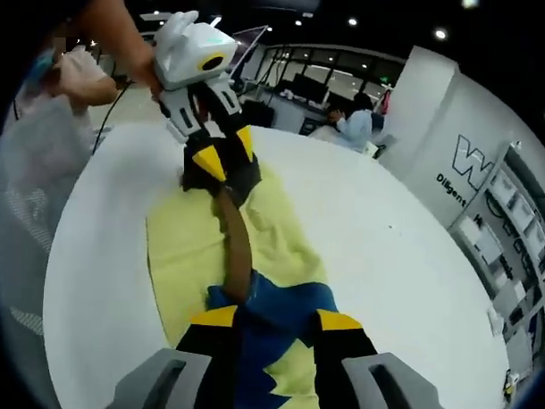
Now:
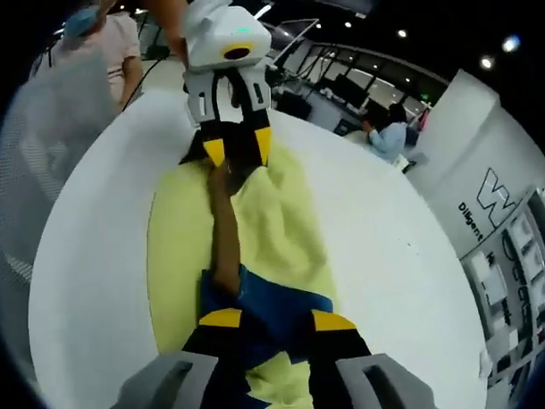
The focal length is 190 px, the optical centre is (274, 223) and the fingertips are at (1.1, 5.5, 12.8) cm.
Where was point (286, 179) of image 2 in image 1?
[264, 186]
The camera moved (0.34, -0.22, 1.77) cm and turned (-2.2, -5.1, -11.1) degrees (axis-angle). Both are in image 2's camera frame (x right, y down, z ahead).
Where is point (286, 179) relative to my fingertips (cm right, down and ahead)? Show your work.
Same point in image 1: (264, 186)
Lens distortion: small
With the camera's turn undone = (264, 186) rotated by (2.2, 5.1, 11.1) degrees = (289, 179)
Shift in x = 289 − 286 = 3 px, too small to triangulate
Depth by eye ≈ 23.9 cm
Right of the camera ≈ 1.6 cm
Down from the camera ≈ -5.7 cm
Offset = (right, down, depth) − fingertips = (1.6, -5.7, 23.9) − (1.1, 5.5, 12.8) = (0.5, -11.2, 11.1) cm
Would the fingertips close on that exact spot? no
